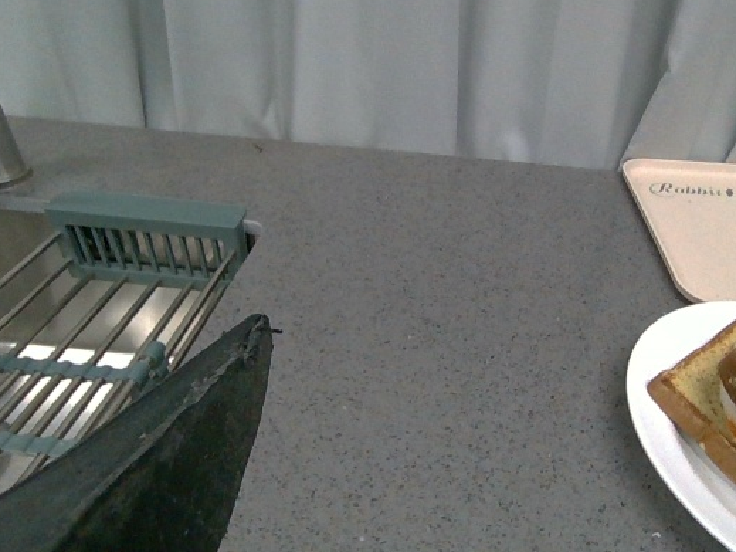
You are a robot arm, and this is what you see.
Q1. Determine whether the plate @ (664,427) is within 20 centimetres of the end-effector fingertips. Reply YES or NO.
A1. NO

